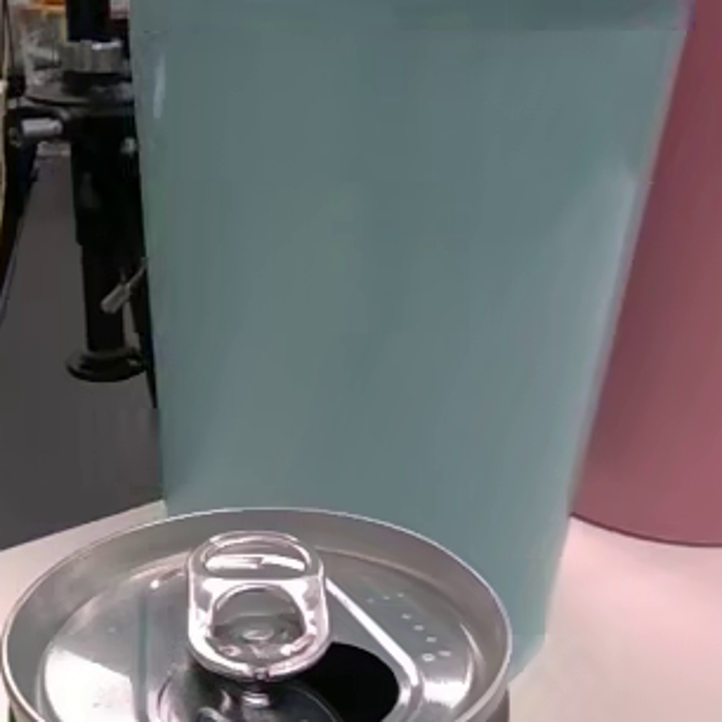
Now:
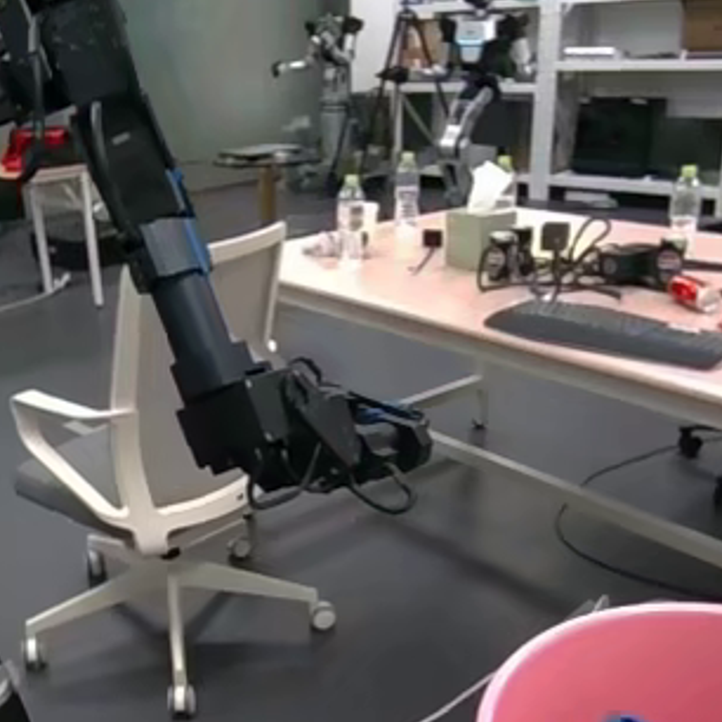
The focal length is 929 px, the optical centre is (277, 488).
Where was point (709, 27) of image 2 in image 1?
out of view
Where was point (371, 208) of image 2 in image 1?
hidden
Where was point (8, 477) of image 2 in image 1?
hidden
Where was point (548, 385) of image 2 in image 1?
hidden
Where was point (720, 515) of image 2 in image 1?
out of view
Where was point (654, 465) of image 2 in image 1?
out of view
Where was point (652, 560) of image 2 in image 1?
out of view
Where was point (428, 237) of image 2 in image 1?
hidden
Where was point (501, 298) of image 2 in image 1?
hidden
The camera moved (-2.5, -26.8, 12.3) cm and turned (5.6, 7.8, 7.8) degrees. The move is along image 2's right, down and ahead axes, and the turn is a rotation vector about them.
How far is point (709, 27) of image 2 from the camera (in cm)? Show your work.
Match in image 1: out of view, so can't triangulate
Estimated depth ≈ 616.1 cm
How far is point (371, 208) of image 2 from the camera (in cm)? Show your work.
Match in image 1: hidden, so can't triangulate
Estimated depth ≈ 248.5 cm
